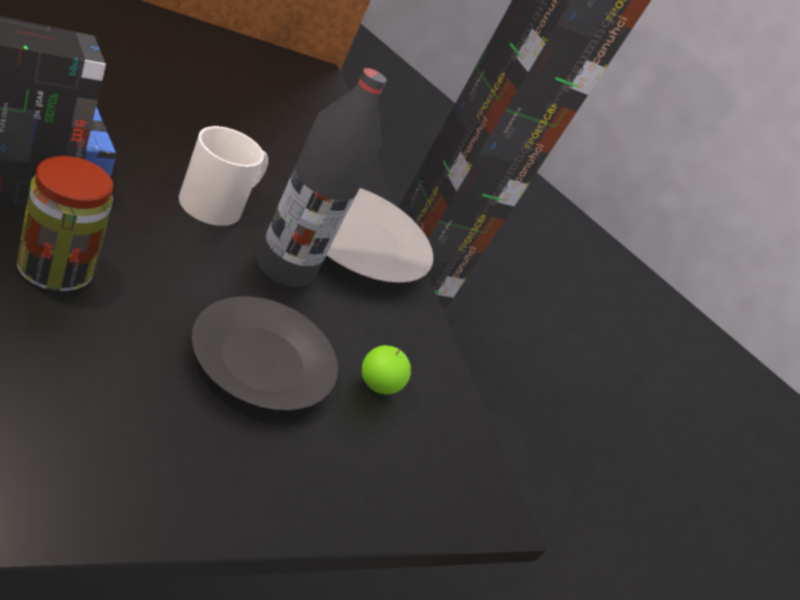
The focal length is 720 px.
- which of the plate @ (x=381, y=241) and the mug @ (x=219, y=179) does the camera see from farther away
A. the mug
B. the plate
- B. the plate
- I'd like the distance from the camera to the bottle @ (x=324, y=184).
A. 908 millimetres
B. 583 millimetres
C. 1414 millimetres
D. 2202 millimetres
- A. 908 millimetres
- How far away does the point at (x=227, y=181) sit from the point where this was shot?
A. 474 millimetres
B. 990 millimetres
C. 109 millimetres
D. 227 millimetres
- B. 990 millimetres
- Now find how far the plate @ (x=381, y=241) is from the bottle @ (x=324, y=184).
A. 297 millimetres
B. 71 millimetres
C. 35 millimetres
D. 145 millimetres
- A. 297 millimetres
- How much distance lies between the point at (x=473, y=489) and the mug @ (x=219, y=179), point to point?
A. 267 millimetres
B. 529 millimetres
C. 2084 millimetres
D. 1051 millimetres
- B. 529 millimetres
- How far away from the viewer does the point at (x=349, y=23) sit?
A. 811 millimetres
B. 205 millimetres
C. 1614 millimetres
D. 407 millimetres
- C. 1614 millimetres
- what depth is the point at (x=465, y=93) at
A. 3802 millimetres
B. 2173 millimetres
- B. 2173 millimetres
